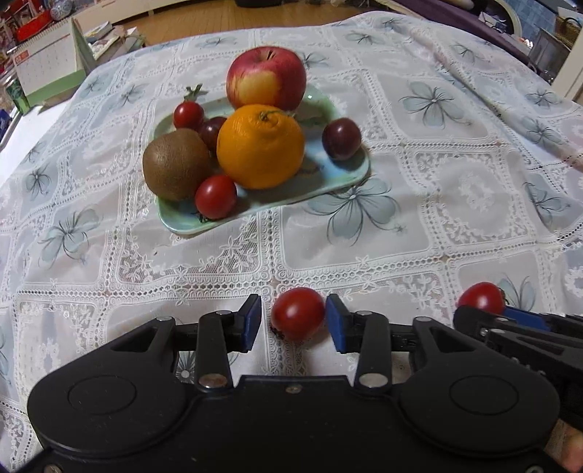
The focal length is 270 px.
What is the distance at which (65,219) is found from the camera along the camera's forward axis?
200 millimetres

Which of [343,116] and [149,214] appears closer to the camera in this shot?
[149,214]

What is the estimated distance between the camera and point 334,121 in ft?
0.738

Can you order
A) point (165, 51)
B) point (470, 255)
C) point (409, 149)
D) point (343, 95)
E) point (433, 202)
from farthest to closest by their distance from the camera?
point (165, 51)
point (343, 95)
point (409, 149)
point (433, 202)
point (470, 255)

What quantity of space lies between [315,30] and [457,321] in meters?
0.516

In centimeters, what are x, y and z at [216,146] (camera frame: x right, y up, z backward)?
(-6.0, 7.0, -19.6)

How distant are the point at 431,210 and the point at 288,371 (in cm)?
17.3

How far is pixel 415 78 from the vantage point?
0.280 m

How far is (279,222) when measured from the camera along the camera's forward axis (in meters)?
0.207

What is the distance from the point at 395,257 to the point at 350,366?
87 millimetres

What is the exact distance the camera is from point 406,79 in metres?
0.274

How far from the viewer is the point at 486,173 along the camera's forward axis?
23.7cm

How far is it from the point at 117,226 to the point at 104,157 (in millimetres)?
104

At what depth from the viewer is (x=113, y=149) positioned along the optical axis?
0.240 metres

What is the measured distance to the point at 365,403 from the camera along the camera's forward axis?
5.2 cm

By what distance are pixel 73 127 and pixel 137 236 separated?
304 mm

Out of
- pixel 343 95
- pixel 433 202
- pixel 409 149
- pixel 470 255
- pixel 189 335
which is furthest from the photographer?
pixel 343 95

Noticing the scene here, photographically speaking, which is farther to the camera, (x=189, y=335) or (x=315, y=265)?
(x=315, y=265)

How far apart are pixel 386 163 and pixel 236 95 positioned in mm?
150

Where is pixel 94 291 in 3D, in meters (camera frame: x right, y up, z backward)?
(-0.157, -0.043, -0.168)

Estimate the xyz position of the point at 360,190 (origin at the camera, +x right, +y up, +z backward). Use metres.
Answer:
(0.055, 0.040, -0.222)

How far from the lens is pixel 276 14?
1.430m

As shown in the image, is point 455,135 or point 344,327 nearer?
point 344,327
